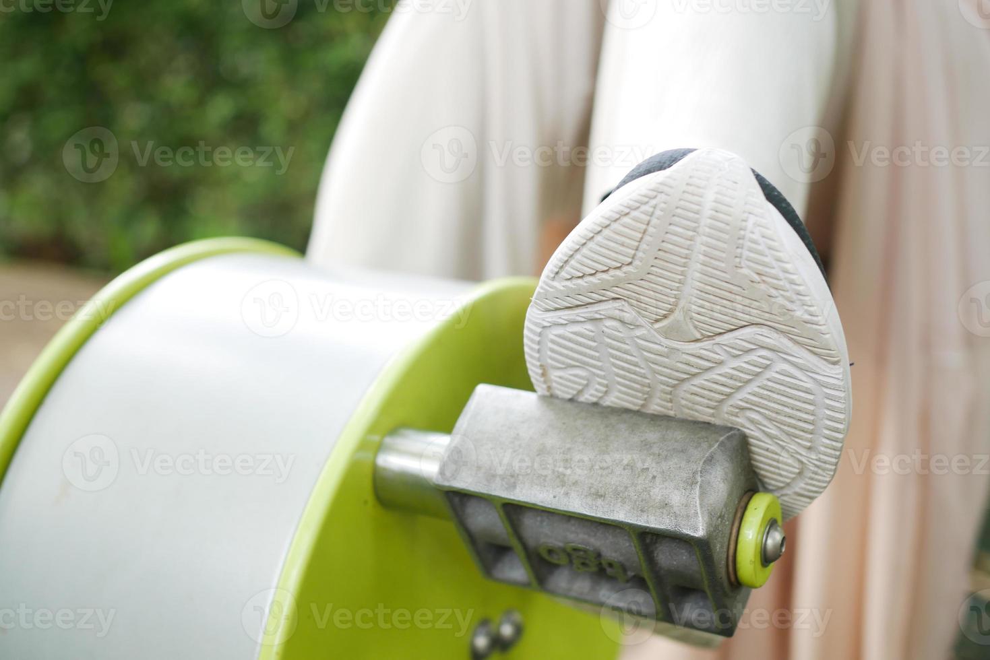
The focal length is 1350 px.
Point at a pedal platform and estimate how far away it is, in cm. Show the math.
Position in the image: (595, 504)
Endpoints: (381, 447), (782, 551)
Span in pixels = sqrt((782 - 381)^2 + (551 - 447)^2) = 414 px
True span ≈ 13.3 cm
Distance = focal length * true span / span in pixels = 1350 * 13.3 / 414 = 43.4 cm
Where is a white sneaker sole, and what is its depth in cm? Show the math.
Position in the image: (700, 318)
Endpoints: (581, 223), (842, 434)
Span in pixels = sqrt((842 - 581)^2 + (434 - 223)^2) = 336 px
True span ≈ 10.2 cm
Distance = focal length * true span / span in pixels = 1350 * 10.2 / 336 = 41.0 cm
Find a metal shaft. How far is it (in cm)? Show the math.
Position in the image: (411, 472)
Endpoints: (406, 428), (416, 512)
Span in pixels = sqrt((416 - 406)^2 + (512 - 428)^2) = 85 px
True span ≈ 2.9 cm
Distance = focal length * true span / span in pixels = 1350 * 2.9 / 85 = 46.1 cm
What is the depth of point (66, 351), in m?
0.52
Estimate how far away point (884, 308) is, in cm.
59.1
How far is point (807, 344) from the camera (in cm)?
40.1
